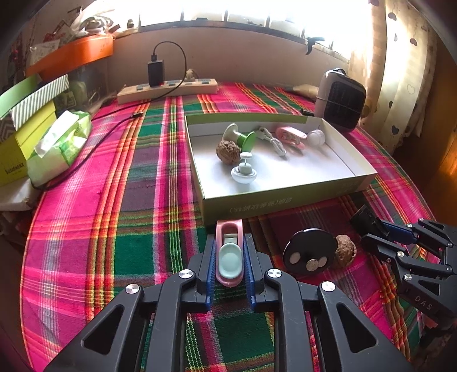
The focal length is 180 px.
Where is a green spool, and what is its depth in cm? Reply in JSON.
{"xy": [242, 138], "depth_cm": 19.8}
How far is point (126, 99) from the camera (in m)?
0.331
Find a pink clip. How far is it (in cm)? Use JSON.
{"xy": [290, 137], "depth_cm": 23.9}
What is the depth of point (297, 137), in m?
0.230
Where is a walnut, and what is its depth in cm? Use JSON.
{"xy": [227, 152], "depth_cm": 18.6}
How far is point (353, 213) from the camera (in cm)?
17.8
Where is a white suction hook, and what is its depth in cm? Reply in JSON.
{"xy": [243, 171], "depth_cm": 17.3}
